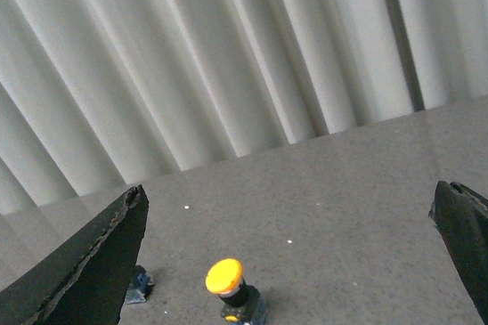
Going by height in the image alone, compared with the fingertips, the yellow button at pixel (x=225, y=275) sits lower.
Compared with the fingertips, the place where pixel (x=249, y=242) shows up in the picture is lower.
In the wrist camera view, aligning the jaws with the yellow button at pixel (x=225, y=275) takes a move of 1.2 inches to the left and 8.7 inches down.
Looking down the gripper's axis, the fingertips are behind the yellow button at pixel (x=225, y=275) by 5.2 inches.
